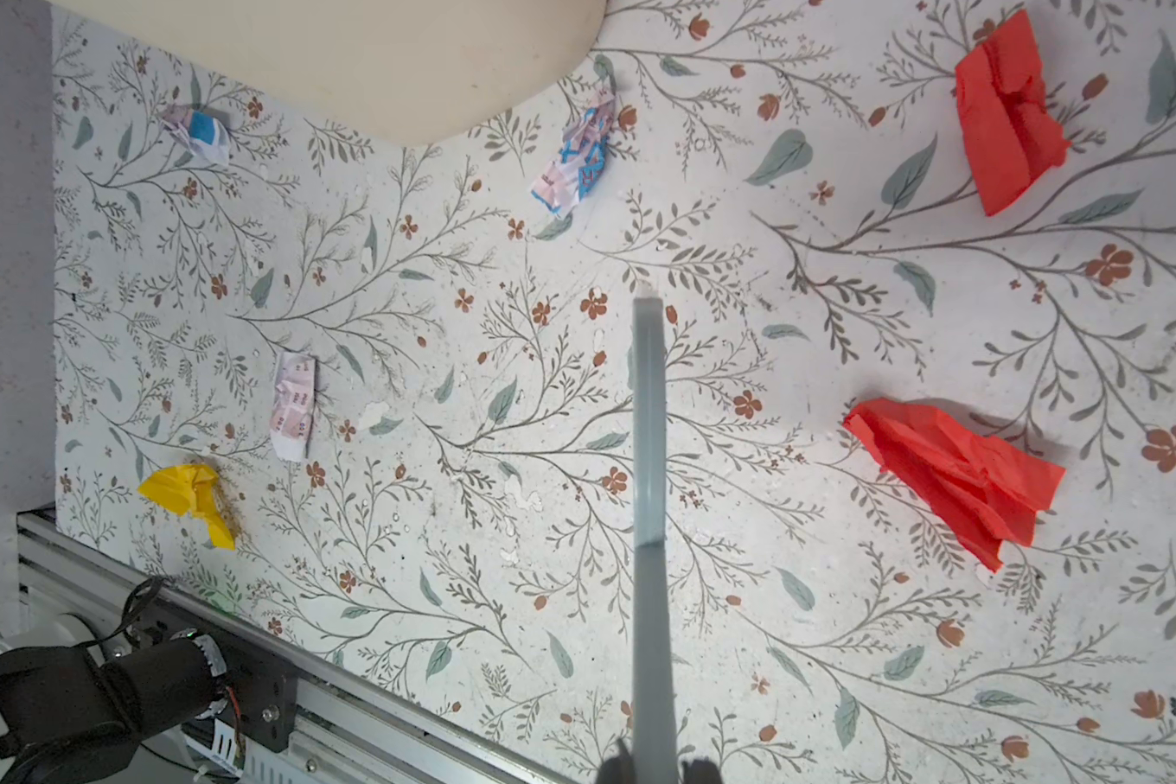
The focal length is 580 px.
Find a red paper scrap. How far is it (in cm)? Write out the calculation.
Pixel: (981, 484)
Edge pixels: (858, 439), (1035, 523)
Apparent size = √((1035 − 858)² + (523 − 439)²) = 196 px
Real size ≈ 8.5 cm
Distance from the camera = focal length × real size ÷ apparent size = 580 × 8.5 ÷ 196 = 25.2 cm
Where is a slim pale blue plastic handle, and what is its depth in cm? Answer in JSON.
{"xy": [653, 732], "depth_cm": 9.0}
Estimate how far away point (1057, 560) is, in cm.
26.0
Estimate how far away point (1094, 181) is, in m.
0.243
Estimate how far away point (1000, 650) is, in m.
0.273
